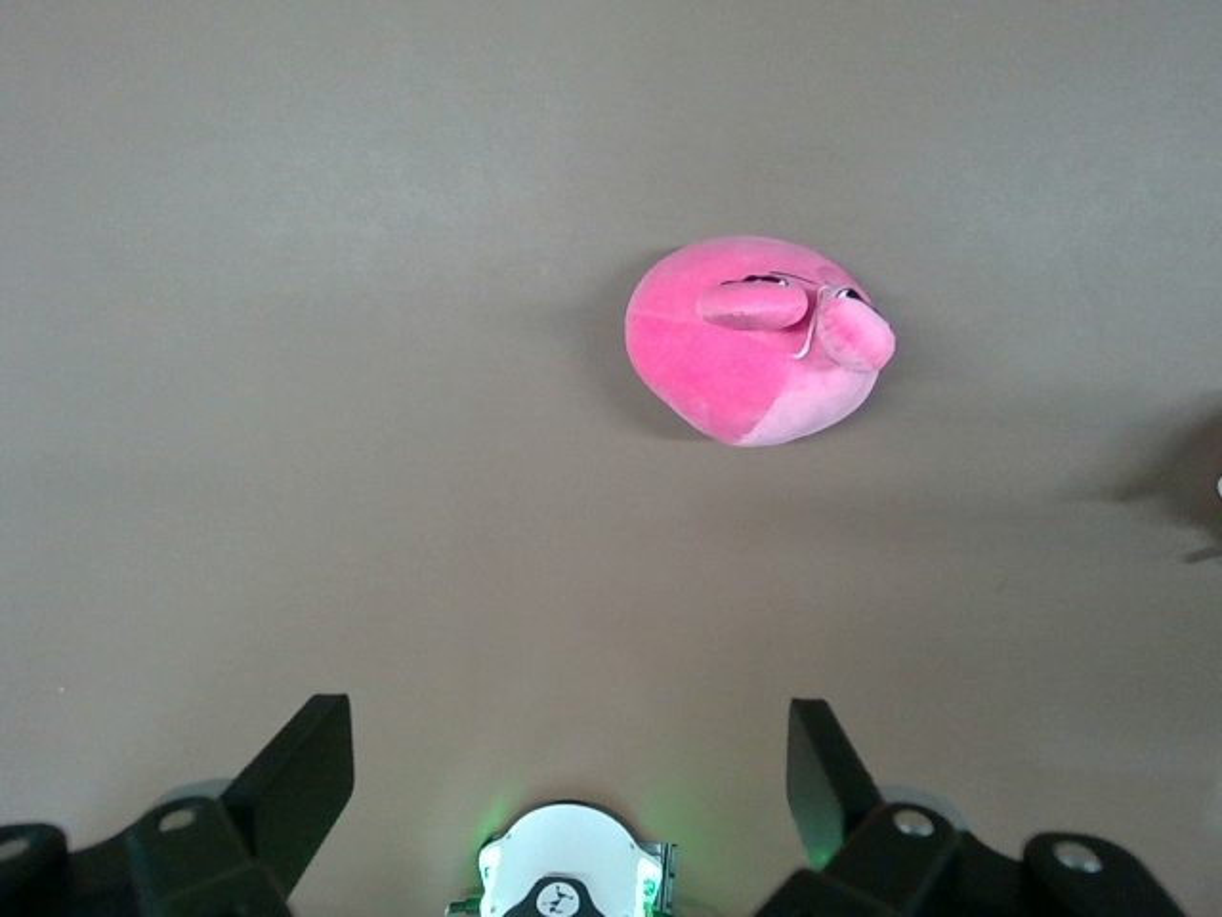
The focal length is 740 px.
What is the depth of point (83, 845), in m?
0.773
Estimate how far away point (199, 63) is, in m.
0.585
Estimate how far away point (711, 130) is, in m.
0.569
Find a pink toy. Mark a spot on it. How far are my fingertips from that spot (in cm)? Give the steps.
Where the fingertips would meet: pixel (570, 746), depth ≈ 16.4 cm
Pink toy: pixel (753, 335), depth ≈ 46.1 cm
Ahead = object depth - fingertip depth = 46.1 - 16.4 = 29.7 cm
Right of the fingertips ≈ 9.5 cm
Down from the fingertips ≈ -14.4 cm
Total distance = √(ahead² + right² + down²) = √(29.7² + 9.5² + (-14.4)²) = 34.3 cm
